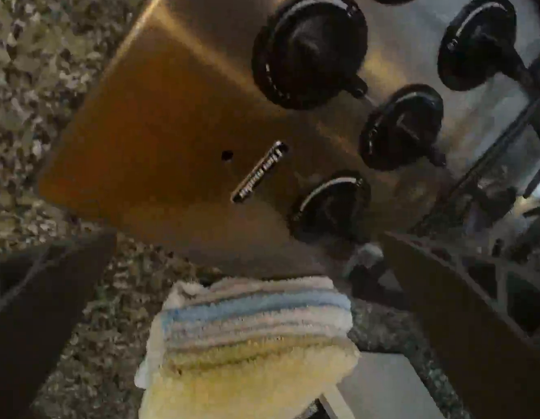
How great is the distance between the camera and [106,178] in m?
0.210

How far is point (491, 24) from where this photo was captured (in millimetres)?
232

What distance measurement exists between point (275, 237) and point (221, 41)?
15.9 cm

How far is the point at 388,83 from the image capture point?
24.0cm

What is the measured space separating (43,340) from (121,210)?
6.01 inches

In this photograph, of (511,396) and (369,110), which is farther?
(369,110)

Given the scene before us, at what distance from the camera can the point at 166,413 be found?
0.828ft

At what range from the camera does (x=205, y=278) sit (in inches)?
12.32

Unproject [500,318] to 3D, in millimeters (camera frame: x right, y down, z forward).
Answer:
(42, 21, 73)

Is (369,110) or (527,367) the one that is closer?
(527,367)

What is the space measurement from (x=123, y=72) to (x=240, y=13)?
63mm

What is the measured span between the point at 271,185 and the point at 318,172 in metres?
0.035

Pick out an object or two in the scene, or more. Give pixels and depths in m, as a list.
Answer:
- stove (183, 83): 0.189 m

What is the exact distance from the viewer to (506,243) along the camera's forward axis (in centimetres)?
45.7

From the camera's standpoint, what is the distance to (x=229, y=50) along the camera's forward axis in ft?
0.611

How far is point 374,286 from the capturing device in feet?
1.234

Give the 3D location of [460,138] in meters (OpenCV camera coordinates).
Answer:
(0.149, -0.052, 0.303)

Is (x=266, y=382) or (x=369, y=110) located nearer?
(x=369, y=110)
